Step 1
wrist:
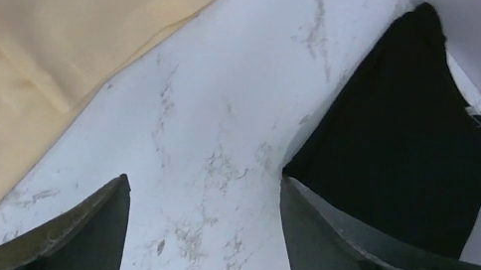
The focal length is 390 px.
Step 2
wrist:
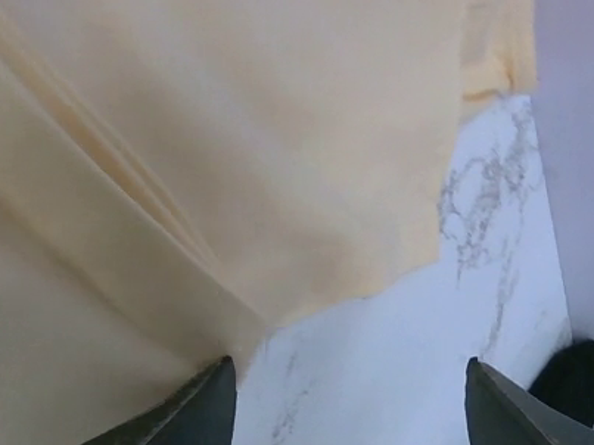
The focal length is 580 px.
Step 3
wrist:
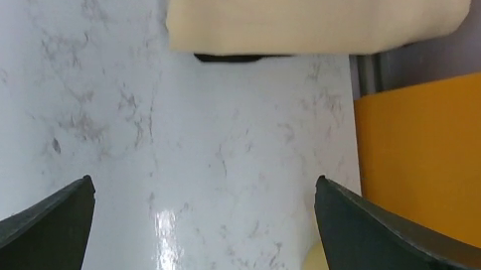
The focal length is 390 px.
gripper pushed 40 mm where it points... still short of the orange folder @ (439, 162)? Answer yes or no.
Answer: yes
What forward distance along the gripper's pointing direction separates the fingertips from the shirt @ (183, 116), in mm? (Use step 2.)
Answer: Around 73 mm forward.
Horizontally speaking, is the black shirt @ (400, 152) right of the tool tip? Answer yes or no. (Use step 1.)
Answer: yes
